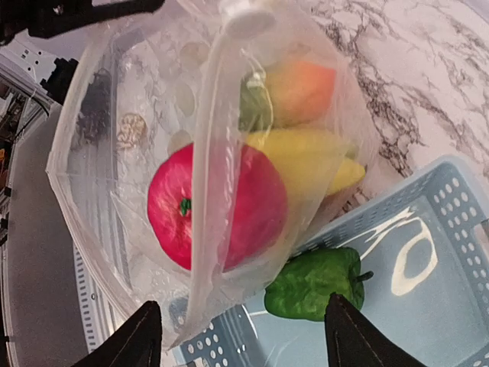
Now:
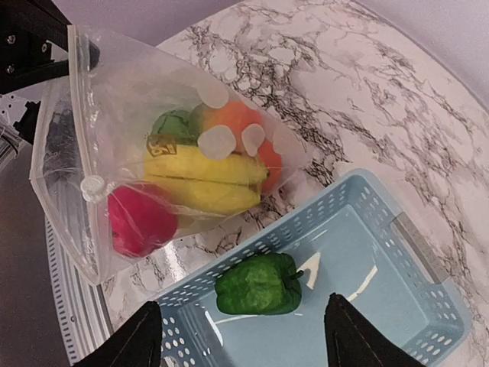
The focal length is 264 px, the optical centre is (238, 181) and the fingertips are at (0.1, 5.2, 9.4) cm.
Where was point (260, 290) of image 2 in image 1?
[322, 294]
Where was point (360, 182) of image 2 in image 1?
[450, 172]
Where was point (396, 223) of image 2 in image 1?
[484, 226]
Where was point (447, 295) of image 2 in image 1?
out of view
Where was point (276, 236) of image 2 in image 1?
[347, 228]
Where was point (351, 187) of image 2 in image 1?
[436, 177]
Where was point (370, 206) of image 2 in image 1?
[453, 202]
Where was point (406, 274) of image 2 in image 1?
[476, 285]
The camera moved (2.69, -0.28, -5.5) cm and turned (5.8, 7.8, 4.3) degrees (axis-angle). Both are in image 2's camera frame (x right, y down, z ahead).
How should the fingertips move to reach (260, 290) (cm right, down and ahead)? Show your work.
In image 1: (322, 294)
Lens distortion: too large to triangulate
Depth ~ 23.9 cm
Right of the camera ~ 2.1 cm
Down from the camera ~ 10.6 cm
From the fingertips = (right, down, depth) - fingertips = (2.1, 10.6, 23.9) - (0.1, 5.2, 9.4) = (2.0, 5.4, 14.5) cm
If I closed now, would that point be between the fingertips? no
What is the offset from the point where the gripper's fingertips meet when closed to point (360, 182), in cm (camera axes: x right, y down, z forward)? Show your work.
In image 1: (450, 172)
Lens distortion: too large to triangulate
Depth ~ 24.8 cm
Right of the camera ~ 12.4 cm
Down from the camera ~ 0.1 cm
From the fingertips = (right, down, depth) - fingertips = (12.4, 0.1, 24.8) - (0.1, 5.2, 9.4) = (12.3, -5.1, 15.4) cm
If I closed now, would that point be between the fingertips? no
